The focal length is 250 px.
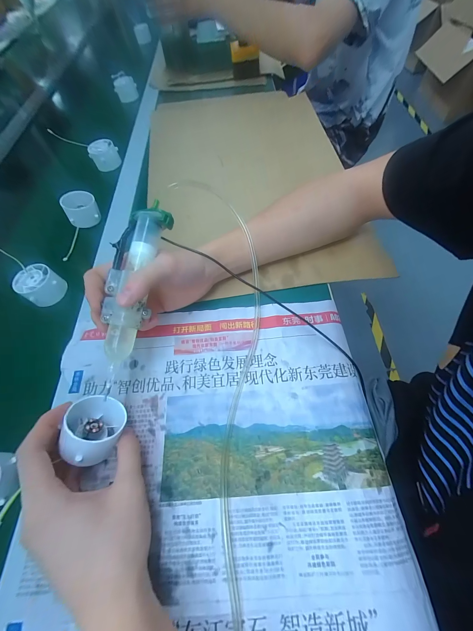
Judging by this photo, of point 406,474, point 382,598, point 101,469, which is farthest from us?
point 406,474

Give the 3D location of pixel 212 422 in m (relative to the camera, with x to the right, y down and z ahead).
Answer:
(-0.026, 0.112, 0.257)

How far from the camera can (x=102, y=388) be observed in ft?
0.919

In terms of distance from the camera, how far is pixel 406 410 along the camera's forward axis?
1.347 feet

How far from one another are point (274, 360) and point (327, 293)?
11.8cm

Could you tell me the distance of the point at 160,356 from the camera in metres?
0.296

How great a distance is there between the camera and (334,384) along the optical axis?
26.7cm

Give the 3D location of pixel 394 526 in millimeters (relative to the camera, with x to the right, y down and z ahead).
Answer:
(136, 180, 210)

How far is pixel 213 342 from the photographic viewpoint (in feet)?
0.990

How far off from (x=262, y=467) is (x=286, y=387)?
80 millimetres

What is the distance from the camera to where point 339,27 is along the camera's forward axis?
48.6cm

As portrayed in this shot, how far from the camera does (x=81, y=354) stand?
29.6 cm

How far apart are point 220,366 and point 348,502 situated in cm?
17.4

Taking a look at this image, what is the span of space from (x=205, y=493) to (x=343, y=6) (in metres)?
0.810

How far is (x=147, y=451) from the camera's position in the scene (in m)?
0.247

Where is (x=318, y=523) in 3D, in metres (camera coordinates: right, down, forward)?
(0.071, 0.180, 0.213)

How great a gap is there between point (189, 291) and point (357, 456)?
246mm

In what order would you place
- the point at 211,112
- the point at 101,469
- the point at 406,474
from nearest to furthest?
the point at 101,469
the point at 406,474
the point at 211,112

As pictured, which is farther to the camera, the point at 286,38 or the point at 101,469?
the point at 286,38

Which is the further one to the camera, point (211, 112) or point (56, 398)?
point (211, 112)

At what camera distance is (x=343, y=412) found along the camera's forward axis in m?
0.254

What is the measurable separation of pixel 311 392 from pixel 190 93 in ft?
2.558
